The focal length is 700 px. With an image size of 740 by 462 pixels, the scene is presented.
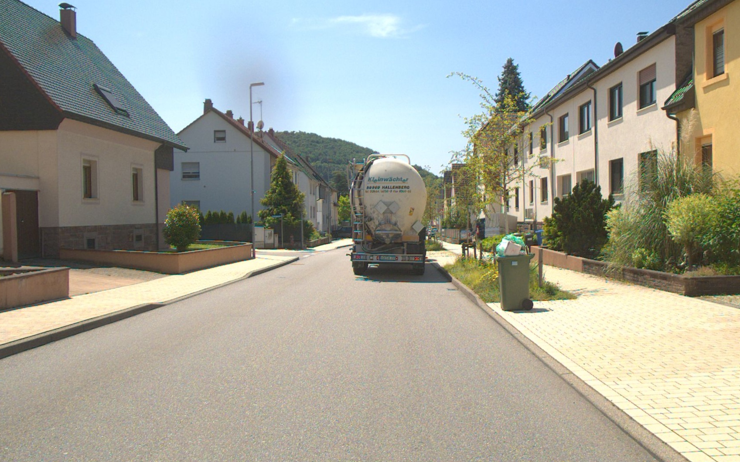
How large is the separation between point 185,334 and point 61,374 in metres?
2.87

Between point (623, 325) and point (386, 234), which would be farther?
point (386, 234)

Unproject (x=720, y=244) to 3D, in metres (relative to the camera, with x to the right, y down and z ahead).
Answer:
(7.35, 0.26, 14.66)

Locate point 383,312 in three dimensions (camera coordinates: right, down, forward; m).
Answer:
(0.25, 1.48, 13.42)

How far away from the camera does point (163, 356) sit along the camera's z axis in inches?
346

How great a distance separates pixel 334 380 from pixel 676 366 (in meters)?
3.69

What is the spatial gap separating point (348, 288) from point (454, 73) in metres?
5.97

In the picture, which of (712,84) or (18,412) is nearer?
(18,412)

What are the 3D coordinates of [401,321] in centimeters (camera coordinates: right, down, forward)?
(54, 148, 1197)

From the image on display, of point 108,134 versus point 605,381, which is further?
point 108,134

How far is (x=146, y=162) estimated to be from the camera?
98.2 ft

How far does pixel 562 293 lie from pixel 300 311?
5739 millimetres

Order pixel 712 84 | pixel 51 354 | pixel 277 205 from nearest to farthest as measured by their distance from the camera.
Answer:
pixel 51 354 → pixel 712 84 → pixel 277 205

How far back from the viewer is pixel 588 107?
1240 inches

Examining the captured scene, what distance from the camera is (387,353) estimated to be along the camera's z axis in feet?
29.3

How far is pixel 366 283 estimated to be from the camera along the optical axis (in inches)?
807

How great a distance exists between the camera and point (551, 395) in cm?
671

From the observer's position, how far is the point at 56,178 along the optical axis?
22505 millimetres

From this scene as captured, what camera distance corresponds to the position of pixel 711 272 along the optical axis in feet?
46.8

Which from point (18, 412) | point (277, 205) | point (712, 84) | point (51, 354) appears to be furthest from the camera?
point (277, 205)

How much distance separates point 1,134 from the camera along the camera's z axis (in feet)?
74.3

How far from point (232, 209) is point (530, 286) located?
46.0 metres

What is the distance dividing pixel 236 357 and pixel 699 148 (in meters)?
16.6
